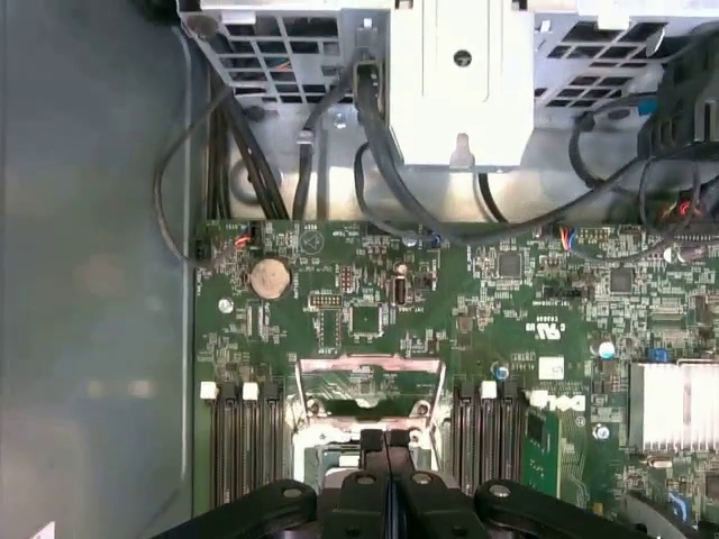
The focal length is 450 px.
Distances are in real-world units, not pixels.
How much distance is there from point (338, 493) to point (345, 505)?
0.033 ft

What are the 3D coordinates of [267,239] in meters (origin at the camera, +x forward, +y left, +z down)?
(0.230, 0.046, -0.018)

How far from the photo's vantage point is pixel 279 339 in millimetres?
230

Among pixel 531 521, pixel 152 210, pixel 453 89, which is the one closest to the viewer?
pixel 531 521

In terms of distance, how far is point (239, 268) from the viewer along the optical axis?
230mm

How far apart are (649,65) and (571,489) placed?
0.672 feet

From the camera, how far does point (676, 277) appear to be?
0.23 m

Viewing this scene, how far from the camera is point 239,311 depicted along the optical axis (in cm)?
23.0

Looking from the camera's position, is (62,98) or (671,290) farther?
(671,290)

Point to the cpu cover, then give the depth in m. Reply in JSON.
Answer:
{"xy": [367, 366], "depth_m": 0.229}

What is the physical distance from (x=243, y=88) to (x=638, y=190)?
0.677ft

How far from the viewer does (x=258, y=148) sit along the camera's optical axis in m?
0.24

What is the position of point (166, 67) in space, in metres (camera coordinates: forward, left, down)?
(0.200, 0.086, -0.093)

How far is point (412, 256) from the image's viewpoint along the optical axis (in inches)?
9.05

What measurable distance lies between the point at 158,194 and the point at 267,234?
0.190ft

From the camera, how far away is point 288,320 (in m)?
0.23

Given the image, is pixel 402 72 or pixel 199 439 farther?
pixel 199 439

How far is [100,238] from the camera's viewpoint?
0.486 feet
